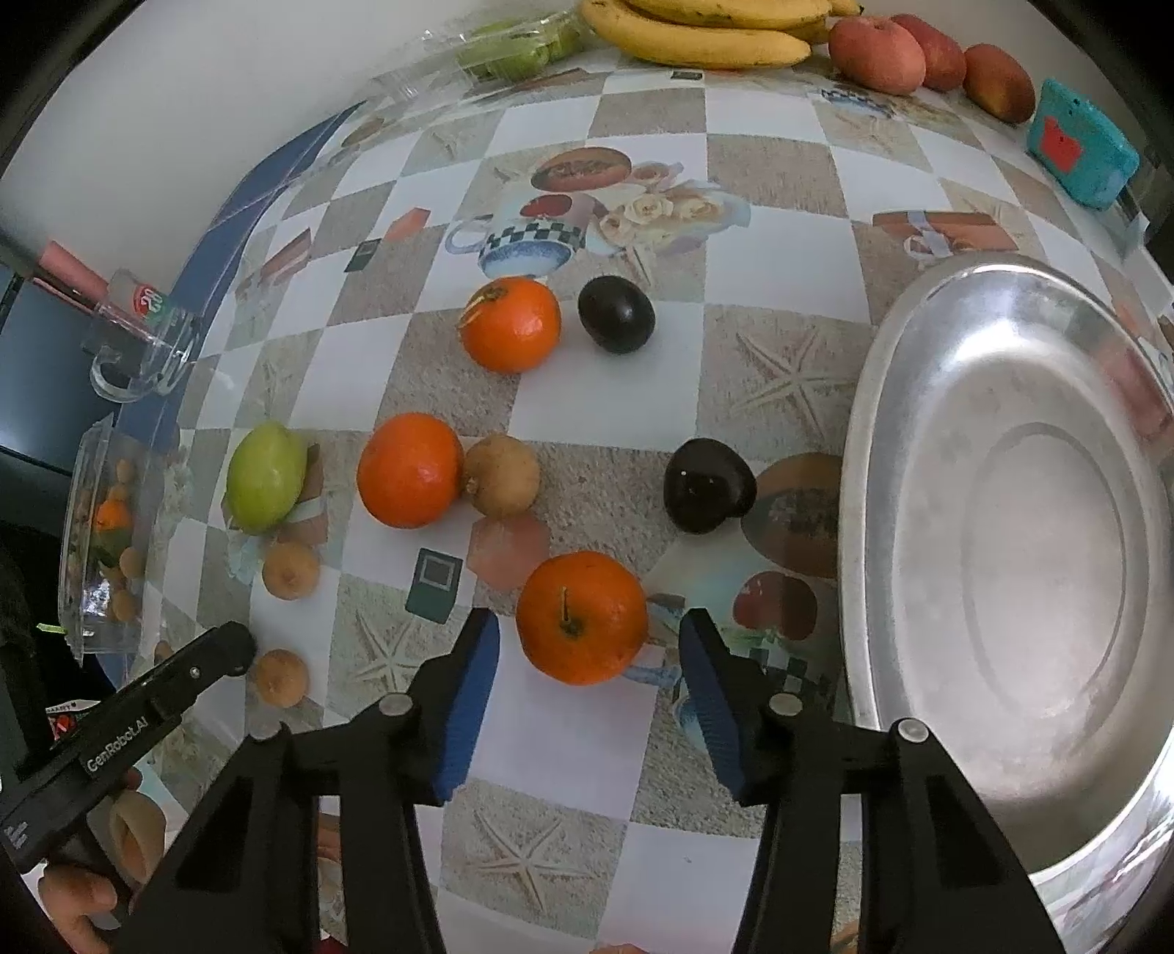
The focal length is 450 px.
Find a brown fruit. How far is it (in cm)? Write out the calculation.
Location: (501, 475)
Endpoints: (502, 434), (502, 518)
Size in pixels = 518 - 434 = 84 px
Physical size ≈ 2.7 cm
Distance from the camera = focal length × physical size / size in pixels = 450 × 2.7 / 84 = 14.5 cm
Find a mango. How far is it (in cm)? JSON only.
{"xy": [265, 475], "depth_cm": 15.7}
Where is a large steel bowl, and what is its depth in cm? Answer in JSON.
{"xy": [916, 352], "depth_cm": 11.1}
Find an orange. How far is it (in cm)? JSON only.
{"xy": [580, 616], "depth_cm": 11.3}
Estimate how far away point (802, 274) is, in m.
0.15
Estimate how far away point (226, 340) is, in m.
0.25
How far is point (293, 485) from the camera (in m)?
0.17
